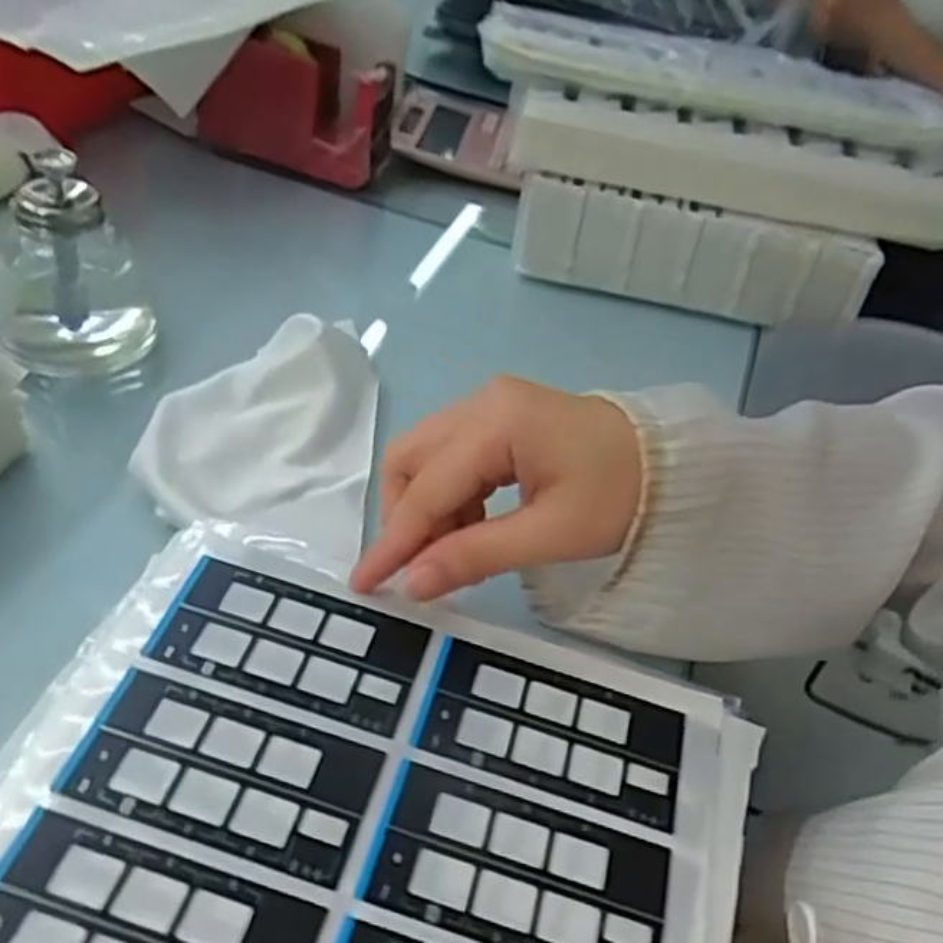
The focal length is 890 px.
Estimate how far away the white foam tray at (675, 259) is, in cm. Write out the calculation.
Edge pixels: (516, 219), (868, 292)
Actual span ≈ 23.3 cm
Span in the image = √((868 − 516)² + (292 − 219)²) = 359 px
Depth = focal length × actual span / span in the image = 890 × 23.3 / 359 = 57.8 cm
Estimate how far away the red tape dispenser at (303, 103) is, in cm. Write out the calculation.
Edge pixels: (207, 91), (388, 148)
Actual span ≈ 13.4 cm
Span in the image = √((388 − 207)² + (148 − 91)²) = 190 px
Depth = focal length × actual span / span in the image = 890 × 13.4 / 190 = 62.8 cm
